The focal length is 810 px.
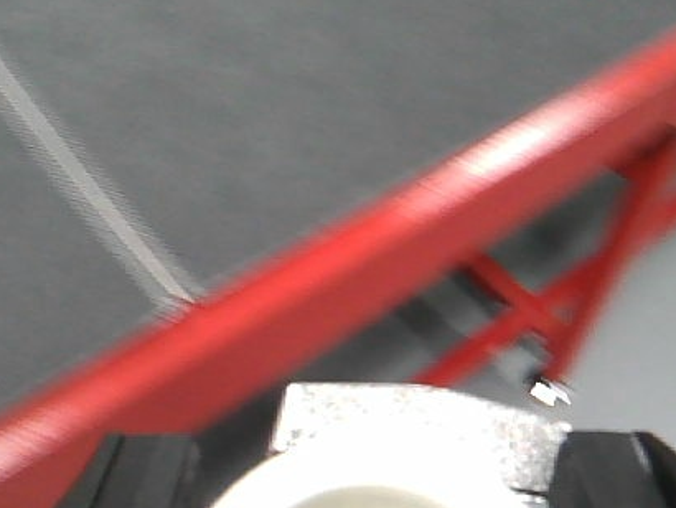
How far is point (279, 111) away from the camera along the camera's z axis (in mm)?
646

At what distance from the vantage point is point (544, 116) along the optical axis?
2.106ft

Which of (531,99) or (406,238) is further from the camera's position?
(531,99)

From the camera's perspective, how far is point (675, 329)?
1287 mm

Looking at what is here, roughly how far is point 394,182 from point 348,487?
1.682ft

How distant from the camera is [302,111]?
2.121 ft

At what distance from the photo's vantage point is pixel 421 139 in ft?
2.068

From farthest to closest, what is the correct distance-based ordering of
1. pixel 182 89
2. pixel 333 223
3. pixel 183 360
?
pixel 182 89 → pixel 333 223 → pixel 183 360

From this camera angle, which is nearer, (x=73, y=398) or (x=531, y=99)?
(x=73, y=398)

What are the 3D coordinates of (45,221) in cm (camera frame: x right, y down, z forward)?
(-20.7, -2.3, 58.1)

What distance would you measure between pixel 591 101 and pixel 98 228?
0.375m

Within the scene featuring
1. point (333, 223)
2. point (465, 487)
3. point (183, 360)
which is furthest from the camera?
point (333, 223)

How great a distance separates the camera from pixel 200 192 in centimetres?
59.2

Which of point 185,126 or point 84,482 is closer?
point 84,482

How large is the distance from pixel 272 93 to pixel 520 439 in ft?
1.884

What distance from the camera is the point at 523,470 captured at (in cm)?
11.0

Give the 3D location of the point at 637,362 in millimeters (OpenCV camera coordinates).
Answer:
(471, 171, 1245)

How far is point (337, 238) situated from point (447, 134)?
17.0 centimetres

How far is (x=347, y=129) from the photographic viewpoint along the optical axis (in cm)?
63.4

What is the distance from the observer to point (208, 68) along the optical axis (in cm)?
68.1

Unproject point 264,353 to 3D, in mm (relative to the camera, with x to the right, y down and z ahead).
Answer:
(-51, 69, 557)

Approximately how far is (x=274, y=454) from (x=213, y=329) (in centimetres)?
38.1

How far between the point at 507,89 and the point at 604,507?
24.10 inches
